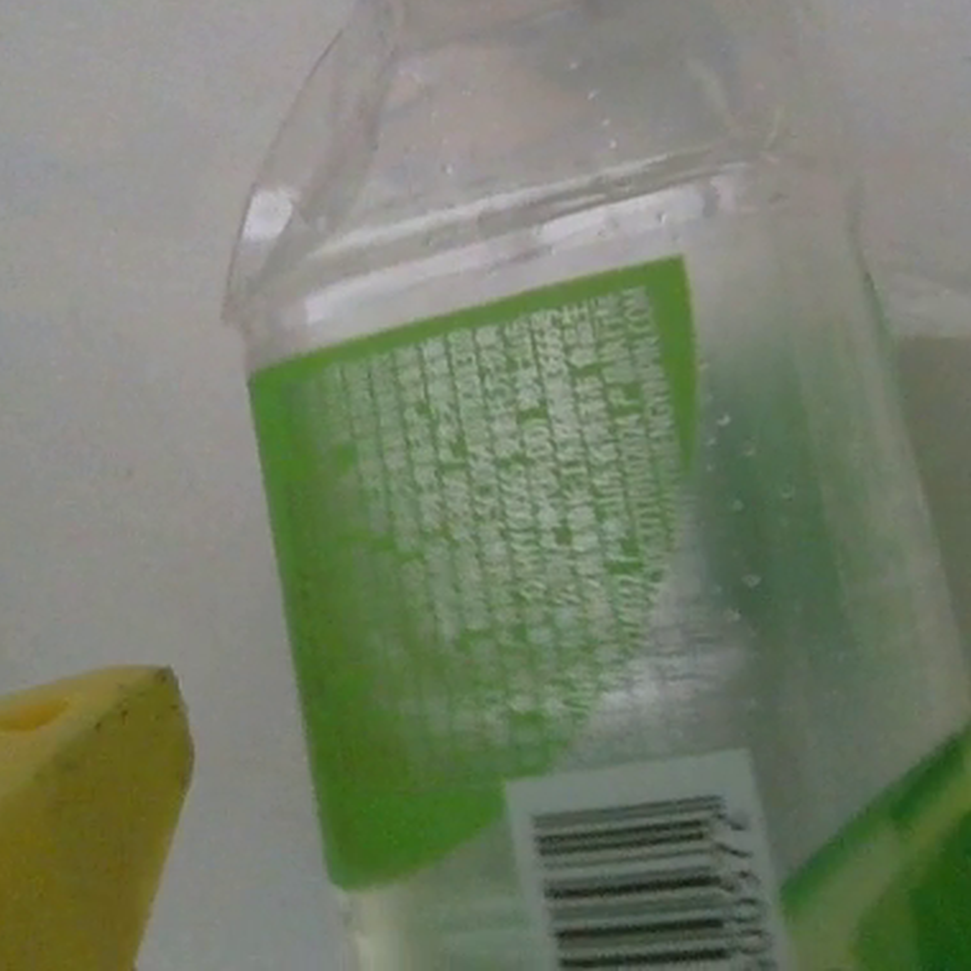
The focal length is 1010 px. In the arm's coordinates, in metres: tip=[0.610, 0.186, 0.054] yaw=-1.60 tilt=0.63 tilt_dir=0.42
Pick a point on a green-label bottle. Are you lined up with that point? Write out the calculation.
Green-label bottle: pixel (537, 512)
Going straight down, the gripper lands at: (596, 716)
Gap right in the picture ~ 0.004 m
Gap up in the picture ~ 0.020 m
Picture right, in the arm's axes = (cos(yaw), sin(yaw)) = (cos(-1.60), sin(-1.60)) = (-0.029, -1.000)
Picture up, in the arm's axes = (-sin(yaw), cos(yaw)) = (1.000, -0.029)
Move = gap right * picture right + gap up * picture up = 0.004 * (-0.029, -1.000) + 0.020 * (1.000, -0.029) = (0.020, -0.005) m
Target = tip + move = (0.610, 0.186) + (0.020, -0.005) = (0.630, 0.181) m
Distance to move = sqrt(0.020**2 + (-0.005)**2) = 0.021 m
Lined up (within 0.02 m)? 0.021 >= 0.02, so no
